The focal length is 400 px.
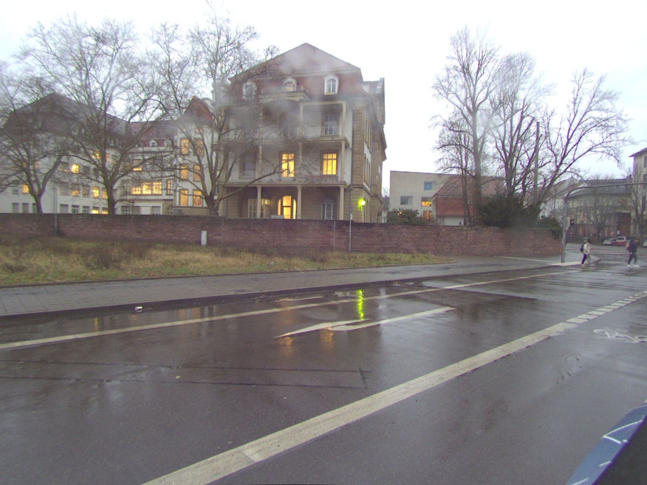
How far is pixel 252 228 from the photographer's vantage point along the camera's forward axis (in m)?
31.8

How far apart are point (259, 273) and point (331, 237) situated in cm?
1780

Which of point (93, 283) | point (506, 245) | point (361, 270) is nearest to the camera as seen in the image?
point (93, 283)

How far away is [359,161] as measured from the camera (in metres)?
42.9

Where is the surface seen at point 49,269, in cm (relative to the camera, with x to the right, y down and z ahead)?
(-761, 72, 1063)

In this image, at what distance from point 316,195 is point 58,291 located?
119 ft

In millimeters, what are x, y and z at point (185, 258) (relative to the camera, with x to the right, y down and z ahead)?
(-5182, 590, 14752)

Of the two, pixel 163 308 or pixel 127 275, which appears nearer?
pixel 163 308

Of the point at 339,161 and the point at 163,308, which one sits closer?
the point at 163,308

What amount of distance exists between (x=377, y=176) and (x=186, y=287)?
49.5m

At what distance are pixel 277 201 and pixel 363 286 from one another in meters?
33.2

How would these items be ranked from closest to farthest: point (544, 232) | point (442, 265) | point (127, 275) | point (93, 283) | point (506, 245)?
point (93, 283) < point (127, 275) < point (442, 265) < point (506, 245) < point (544, 232)

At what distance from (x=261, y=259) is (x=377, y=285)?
566 cm

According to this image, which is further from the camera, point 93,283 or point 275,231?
point 275,231

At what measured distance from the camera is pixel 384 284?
44.5 feet

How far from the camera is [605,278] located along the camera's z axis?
56.0ft

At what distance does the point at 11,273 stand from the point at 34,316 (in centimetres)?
439

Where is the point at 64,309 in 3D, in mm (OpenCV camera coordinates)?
(-4784, 1188, 7104)

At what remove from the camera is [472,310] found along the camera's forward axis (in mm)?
8817

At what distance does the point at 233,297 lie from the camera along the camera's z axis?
9.61 metres

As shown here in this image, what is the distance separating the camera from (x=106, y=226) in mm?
35555

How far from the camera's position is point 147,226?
34206mm

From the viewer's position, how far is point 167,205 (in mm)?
72416
